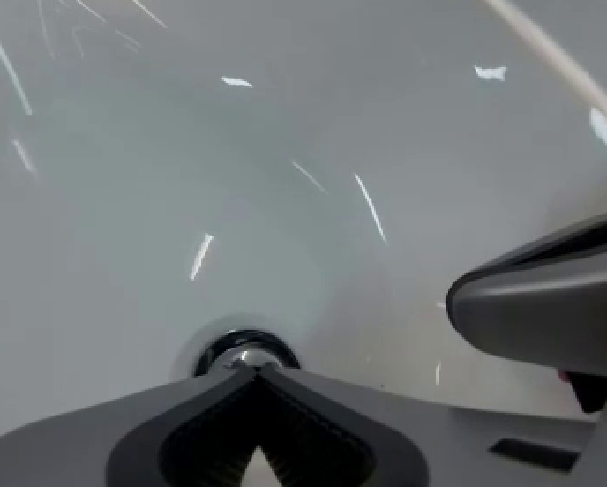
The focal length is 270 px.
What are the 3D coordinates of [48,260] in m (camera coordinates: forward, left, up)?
(0.108, 0.142, -0.010)

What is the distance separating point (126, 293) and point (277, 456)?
0.11 meters

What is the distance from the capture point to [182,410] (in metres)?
0.07

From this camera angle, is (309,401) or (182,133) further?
(182,133)

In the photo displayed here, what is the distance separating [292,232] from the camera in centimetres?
17.4

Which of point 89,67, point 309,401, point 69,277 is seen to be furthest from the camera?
point 89,67

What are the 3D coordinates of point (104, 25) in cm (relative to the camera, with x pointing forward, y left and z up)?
(15.1, 16.3, 19.4)

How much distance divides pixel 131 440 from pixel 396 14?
0.922 ft

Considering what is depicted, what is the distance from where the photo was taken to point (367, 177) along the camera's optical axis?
19.1cm

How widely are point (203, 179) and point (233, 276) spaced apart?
2.61 inches

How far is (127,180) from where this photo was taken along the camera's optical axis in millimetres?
138

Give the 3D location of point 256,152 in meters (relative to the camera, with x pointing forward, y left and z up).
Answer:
(0.175, 0.031, 0.063)

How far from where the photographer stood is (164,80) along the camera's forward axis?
0.16 m

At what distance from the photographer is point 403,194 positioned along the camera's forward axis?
0.19m

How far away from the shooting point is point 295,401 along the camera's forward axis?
0.08m

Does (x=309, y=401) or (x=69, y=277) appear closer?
(x=309, y=401)

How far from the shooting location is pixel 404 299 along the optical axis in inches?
7.30

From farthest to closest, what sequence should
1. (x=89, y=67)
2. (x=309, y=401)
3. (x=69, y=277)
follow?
(x=89, y=67), (x=69, y=277), (x=309, y=401)

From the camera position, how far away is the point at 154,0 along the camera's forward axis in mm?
154

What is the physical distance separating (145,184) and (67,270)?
0.07m

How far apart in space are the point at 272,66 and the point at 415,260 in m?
0.17

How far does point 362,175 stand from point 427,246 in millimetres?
70
